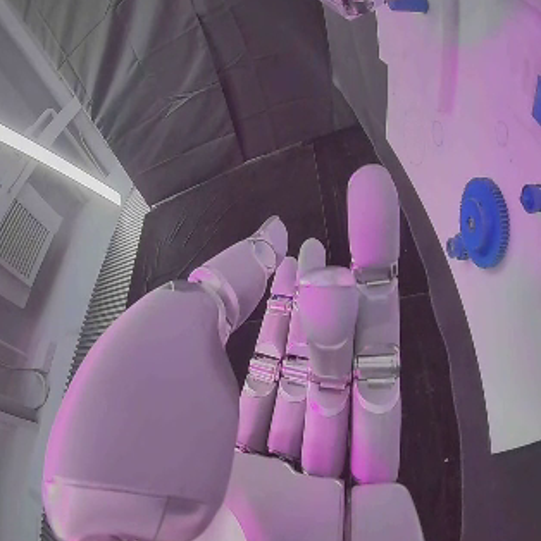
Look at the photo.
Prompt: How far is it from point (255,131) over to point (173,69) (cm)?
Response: approximately 48.6 centimeters

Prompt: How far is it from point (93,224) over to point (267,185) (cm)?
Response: approximately 163.6 centimeters

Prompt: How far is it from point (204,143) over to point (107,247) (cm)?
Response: approximately 110.1 centimeters

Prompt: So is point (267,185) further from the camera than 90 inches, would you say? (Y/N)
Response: N

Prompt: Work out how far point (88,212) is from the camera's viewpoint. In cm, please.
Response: approximately 171.6 centimeters

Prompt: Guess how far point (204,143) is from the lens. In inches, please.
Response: approximately 47.9 inches

